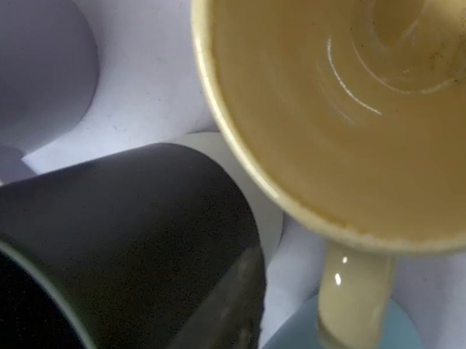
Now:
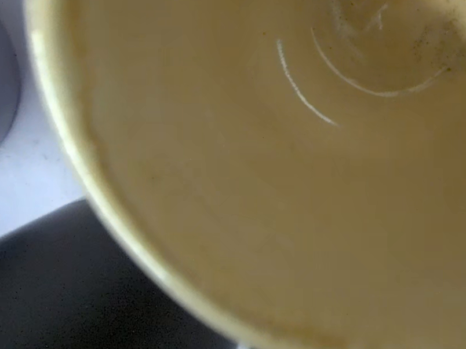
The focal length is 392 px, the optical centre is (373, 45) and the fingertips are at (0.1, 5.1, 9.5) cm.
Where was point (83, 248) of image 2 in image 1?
[150, 171]
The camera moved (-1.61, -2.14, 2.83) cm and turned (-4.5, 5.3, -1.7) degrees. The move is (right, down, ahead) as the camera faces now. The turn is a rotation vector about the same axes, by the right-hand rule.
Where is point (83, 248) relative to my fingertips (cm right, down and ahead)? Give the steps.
Match in image 1: (150, 171)
Lens distortion: small
With the camera's turn undone = (150, 171) rotated by (4.5, -5.3, 1.7) degrees = (101, 137)
Parallax in y = 137 − 248 = -111 px
Pixels from centre = 137 − 45 = 92 px
Depth = (focal length × move down − pixels from centre × move ahead) / parallax = (392 × (-2.14) − 92 × 2.83) / (-111) = (-838.88 − 260.36) / (-111) = -1099.24 / (-111) = 9.9 cm
Right of the camera ≈ -7.4 cm
Down from the camera ≈ 4.8 cm
From the fingertips = (right, down, depth) − fingertips = (-7.4, 4.8, 9.9) − (0.1, 5.1, 9.5) = (-7.5, -0.3, 0.4) cm
Would closing now pinch that exact spot? no
